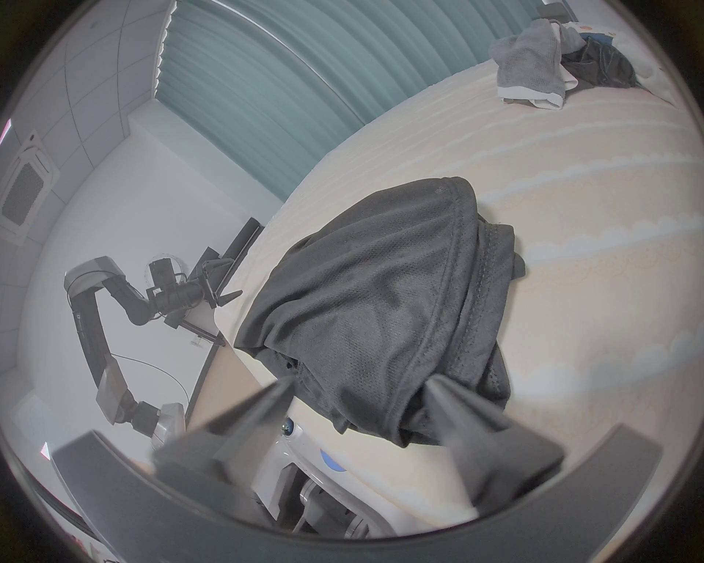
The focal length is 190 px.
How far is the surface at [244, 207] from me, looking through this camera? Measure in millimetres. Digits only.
2142
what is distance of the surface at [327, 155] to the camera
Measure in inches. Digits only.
51.4
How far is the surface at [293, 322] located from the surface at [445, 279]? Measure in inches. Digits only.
4.9
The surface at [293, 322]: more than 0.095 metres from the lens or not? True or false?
true
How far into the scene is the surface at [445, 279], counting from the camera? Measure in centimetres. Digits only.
10.1
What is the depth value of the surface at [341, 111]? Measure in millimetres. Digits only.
1255
